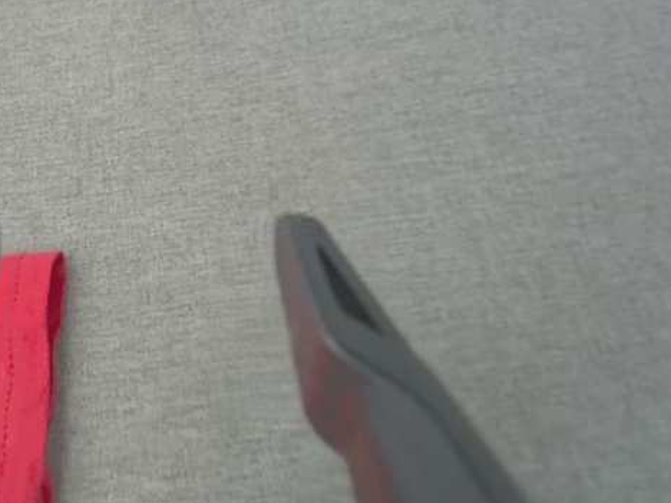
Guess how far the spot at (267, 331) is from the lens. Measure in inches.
8.8 in
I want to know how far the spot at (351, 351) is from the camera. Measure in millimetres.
85 mm
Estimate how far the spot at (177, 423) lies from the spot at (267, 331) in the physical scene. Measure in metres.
0.039 m
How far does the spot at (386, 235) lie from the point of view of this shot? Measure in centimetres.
23.6 cm
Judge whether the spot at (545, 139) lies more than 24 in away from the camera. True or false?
False
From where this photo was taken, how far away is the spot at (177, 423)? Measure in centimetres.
21.2 cm
